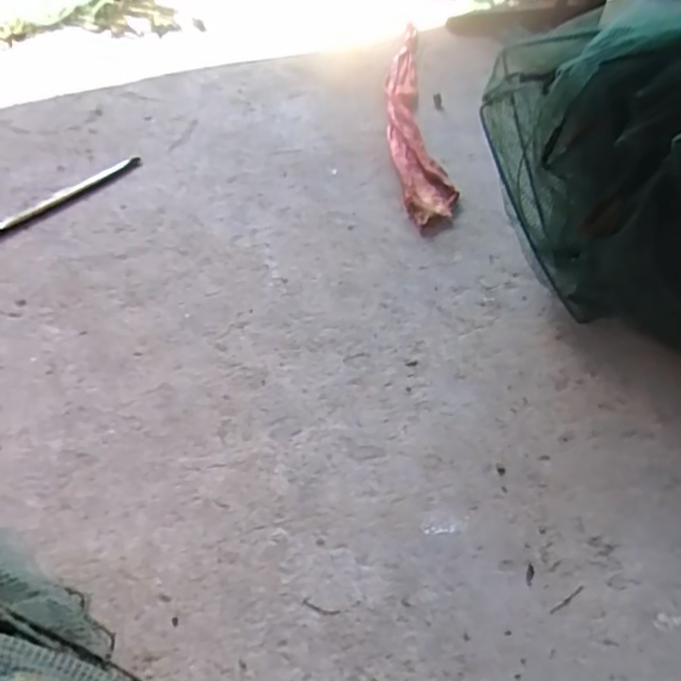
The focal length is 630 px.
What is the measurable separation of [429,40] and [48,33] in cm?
75.7

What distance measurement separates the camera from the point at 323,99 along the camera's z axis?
1147mm

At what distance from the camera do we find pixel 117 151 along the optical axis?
0.959 meters

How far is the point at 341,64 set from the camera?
49.79 inches

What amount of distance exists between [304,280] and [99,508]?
14.69 inches

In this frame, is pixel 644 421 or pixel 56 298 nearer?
pixel 644 421

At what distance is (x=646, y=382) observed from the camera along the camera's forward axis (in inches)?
28.31

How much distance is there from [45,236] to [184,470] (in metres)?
0.410

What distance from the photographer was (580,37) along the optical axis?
0.809m

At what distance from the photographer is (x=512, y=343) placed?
758 millimetres

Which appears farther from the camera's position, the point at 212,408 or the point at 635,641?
the point at 212,408

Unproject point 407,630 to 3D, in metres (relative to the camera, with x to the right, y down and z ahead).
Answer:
(0.056, 0.240, 0.523)

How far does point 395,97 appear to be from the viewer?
3.676 feet

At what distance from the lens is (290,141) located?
39.51 inches

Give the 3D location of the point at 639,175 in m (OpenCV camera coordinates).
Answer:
(0.334, -0.184, 0.705)

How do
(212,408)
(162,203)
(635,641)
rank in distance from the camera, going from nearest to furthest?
(635,641), (212,408), (162,203)

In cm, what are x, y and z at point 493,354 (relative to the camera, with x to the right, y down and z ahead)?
(18.1, 1.6, 74.5)

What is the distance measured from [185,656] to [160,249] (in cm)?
49.8

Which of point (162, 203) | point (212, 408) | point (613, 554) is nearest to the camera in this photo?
point (613, 554)

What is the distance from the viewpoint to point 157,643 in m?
0.503

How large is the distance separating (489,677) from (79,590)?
0.341m

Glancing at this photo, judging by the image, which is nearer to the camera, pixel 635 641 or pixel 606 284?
pixel 635 641

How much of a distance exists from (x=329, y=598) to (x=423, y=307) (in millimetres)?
383
